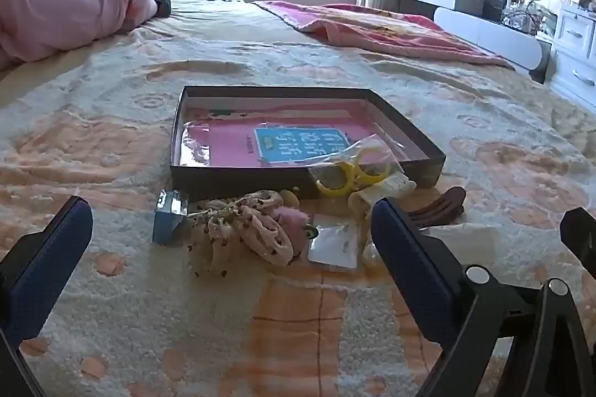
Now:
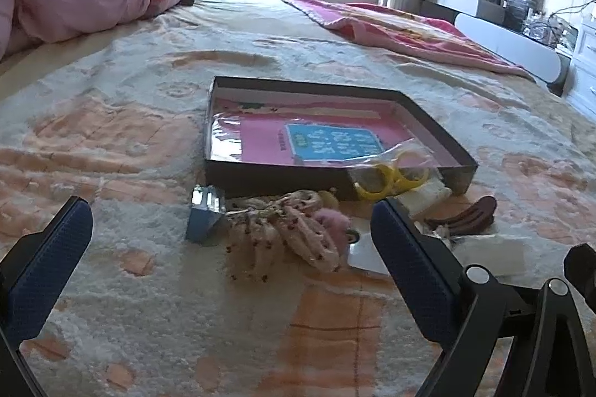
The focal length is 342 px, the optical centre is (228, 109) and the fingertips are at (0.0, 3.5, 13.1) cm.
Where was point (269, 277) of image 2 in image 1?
[228, 272]
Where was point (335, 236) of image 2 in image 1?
[291, 232]
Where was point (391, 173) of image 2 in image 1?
[352, 169]
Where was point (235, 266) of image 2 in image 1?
[197, 263]
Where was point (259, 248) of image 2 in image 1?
[216, 245]
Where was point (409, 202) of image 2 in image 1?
[370, 197]
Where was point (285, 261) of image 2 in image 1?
[243, 257]
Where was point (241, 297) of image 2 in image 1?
[204, 292]
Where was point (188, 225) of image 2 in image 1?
[154, 227]
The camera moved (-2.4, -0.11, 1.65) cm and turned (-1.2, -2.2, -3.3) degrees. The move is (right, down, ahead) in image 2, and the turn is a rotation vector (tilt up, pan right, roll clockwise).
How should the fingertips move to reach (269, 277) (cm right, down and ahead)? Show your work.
Match in image 1: (228, 272)
Lens distortion: too large to triangulate
Depth by eye ≈ 21.6 cm
Right of the camera ≈ 2.9 cm
Down from the camera ≈ 11.7 cm
Offset = (right, down, depth) − fingertips = (2.9, 11.7, 21.6) − (0.0, 3.5, 13.1) = (2.9, 8.2, 8.5) cm
Is that point where the fingertips would close? no
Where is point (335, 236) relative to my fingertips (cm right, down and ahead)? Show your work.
Match in image 1: (291, 232)
Lens distortion: too large to triangulate
Depth by eye ≈ 22.3 cm
Right of the camera ≈ 7.7 cm
Down from the camera ≈ 9.1 cm
Offset = (right, down, depth) − fingertips = (7.7, 9.1, 22.3) − (0.0, 3.5, 13.1) = (7.7, 5.6, 9.2) cm
Is that point where the fingertips would close? no
